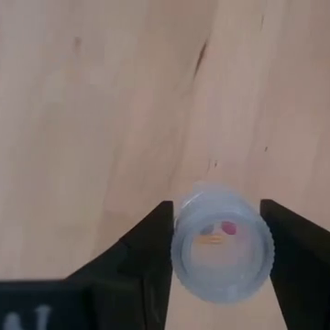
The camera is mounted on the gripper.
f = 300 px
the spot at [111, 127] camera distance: 218 mm
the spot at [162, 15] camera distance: 212 mm
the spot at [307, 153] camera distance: 207 mm
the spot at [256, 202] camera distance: 211 mm
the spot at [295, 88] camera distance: 206 mm
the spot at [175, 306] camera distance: 218 mm
